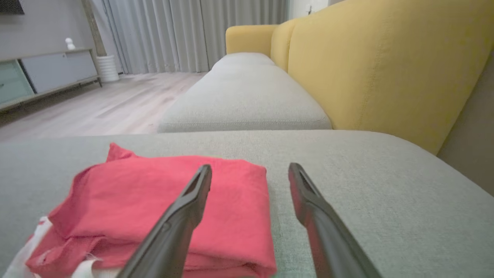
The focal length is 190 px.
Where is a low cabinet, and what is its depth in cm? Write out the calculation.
Location: (46, 73)
Opposite edges: (40, 54), (49, 93)
Size in the image = √((49 - 40)² + (93 - 54)²) = 40 px
Physical size ≈ 36.7 cm
Distance from the camera = focal length × physical size / size in the image = 190 × 36.7 / 40 = 174.3 cm
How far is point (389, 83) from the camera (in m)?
0.449
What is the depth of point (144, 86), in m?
2.480
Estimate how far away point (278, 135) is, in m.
0.386
